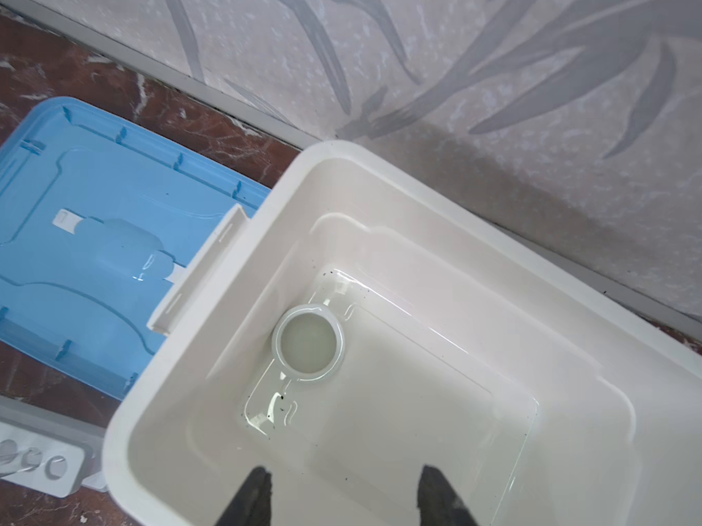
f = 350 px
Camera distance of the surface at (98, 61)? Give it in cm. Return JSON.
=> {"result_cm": 44.1}
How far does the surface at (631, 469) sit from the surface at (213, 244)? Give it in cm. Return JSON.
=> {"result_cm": 33.3}
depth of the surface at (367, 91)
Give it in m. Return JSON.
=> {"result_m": 0.369}
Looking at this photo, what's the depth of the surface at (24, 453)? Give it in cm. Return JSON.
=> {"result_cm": 27.4}
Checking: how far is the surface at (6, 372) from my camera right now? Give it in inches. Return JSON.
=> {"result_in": 13.1}
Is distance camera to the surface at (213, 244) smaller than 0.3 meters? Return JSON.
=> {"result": true}
